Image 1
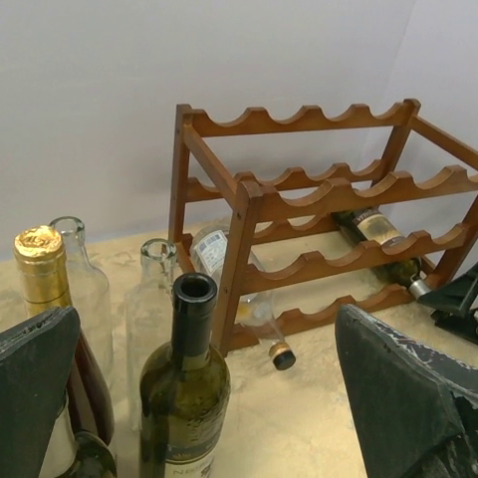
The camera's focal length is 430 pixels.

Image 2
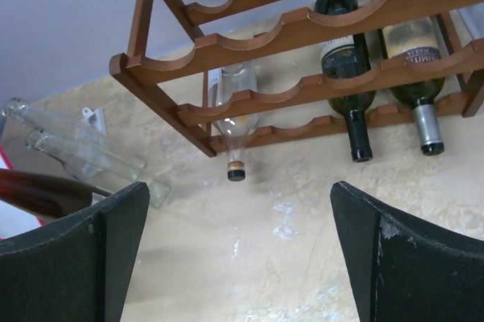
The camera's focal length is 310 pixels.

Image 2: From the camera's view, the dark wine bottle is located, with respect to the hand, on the right.
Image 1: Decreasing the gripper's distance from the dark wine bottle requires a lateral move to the left.
